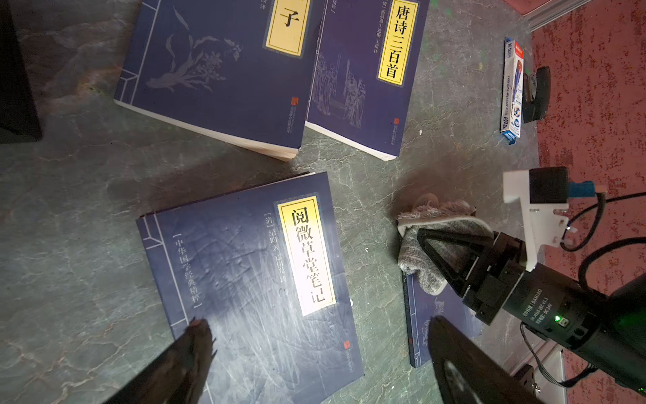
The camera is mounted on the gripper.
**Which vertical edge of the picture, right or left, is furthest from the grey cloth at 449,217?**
left

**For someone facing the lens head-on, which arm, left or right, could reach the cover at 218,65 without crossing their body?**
right

